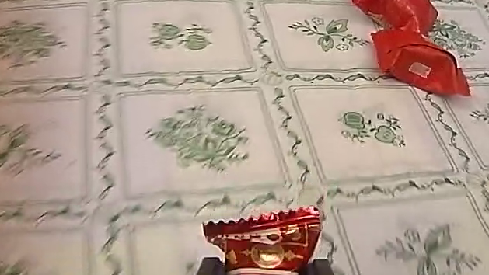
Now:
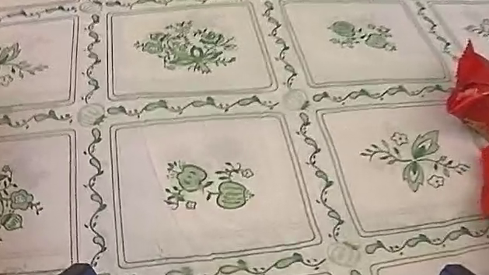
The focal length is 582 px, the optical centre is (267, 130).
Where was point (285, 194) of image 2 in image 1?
[233, 44]
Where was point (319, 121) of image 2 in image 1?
[260, 7]
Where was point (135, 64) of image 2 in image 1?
out of view
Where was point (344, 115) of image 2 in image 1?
[279, 5]
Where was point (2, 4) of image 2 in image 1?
out of view
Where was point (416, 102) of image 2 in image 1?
[333, 2]
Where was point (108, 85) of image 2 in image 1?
out of view
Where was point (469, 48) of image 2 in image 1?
out of view
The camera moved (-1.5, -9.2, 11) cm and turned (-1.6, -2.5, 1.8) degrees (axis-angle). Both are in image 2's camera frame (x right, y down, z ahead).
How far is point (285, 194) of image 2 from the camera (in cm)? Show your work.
Match in image 1: (233, 44)
Lens distortion: small
With the camera's turn undone = (233, 44) rotated by (1.6, 2.5, -1.8) degrees = (255, 28)
Parallax in y = 28 - 194 = -166 px
Pixels from centre = 28 - 130 = -102 px
Depth = (focal length * move down - pixels from centre * move ahead) / parallax = (582 * (-9.2) - (-102) * 11) / (-166) = (-5354.4 - (-1122)) / (-166) = -4232.4 / (-166) = 25.5 cm
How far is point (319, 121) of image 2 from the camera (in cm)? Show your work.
Match in image 1: (260, 7)
Lens distortion: small
With the camera's turn undone = (260, 7) rotated by (1.6, 2.5, -1.8) degrees = (281, -10)
Parallax in y = -10 - 121 = -131 px
Pixels from centre = -10 - 130 = -140 px
Depth = (focal length * move down - pixels from centre * move ahead) / parallax = (582 * (-9.2) - (-140) * 11) / (-131) = (-5354.4 - (-1540)) / (-131) = -3814.4 / (-131) = 29.1 cm
